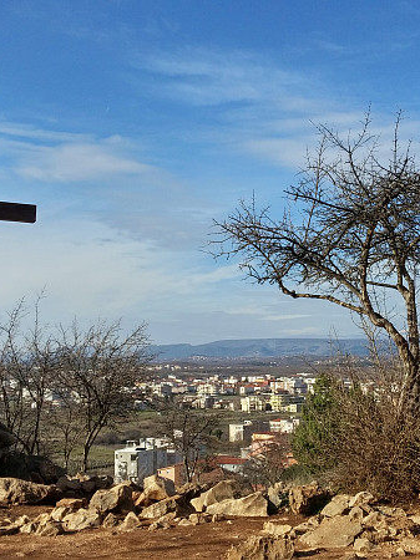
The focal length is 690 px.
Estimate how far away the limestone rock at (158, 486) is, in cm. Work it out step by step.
Endpoints: (142, 488), (175, 488)
True size ≈ 30.7 cm
Size in the image = 175 - 142 = 33 px
Depth = focal length * true size / size in the image = 690 * 30.7 / 33 = 641.9 cm
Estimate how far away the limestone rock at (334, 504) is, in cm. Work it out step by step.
Endpoints: (325, 517), (348, 495)
True size ≈ 27.1 cm
Size in the image = sqrt((348 - 325)^2 + (517 - 495)^2) = 32 px
Depth = focal length * true size / size in the image = 690 * 27.1 / 32 = 584.3 cm
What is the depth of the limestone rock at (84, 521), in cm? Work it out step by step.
Endpoints: (62, 524), (100, 516)
True size ≈ 32.5 cm
Size in the image = sqrt((100 - 62)^2 + (524 - 516)^2) = 39 px
Depth = focal length * true size / size in the image = 690 * 32.5 / 39 = 575.0 cm
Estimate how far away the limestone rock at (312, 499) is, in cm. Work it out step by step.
Endpoints: (287, 495), (332, 495)
True size ≈ 41.0 cm
Size in the image = 332 - 287 = 45 px
Depth = focal length * true size / size in the image = 690 * 41.0 / 45 = 628.7 cm
